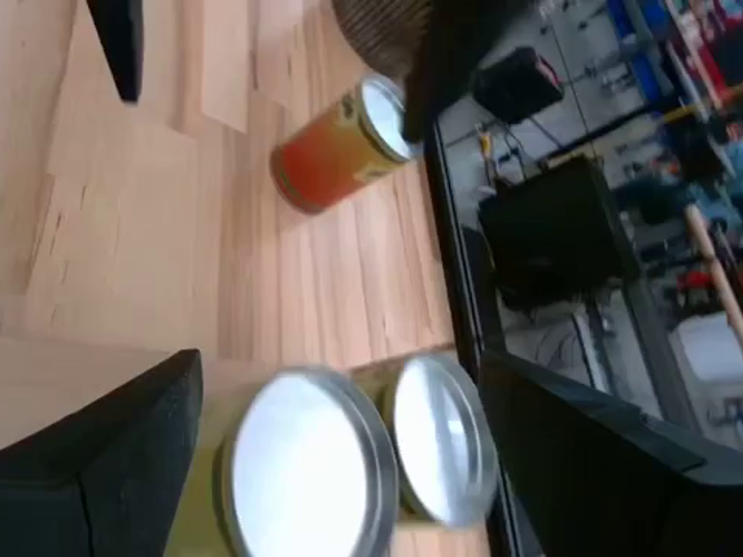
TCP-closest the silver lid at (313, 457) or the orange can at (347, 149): the silver lid
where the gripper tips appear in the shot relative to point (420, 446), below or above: above
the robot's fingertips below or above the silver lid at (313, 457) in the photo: above
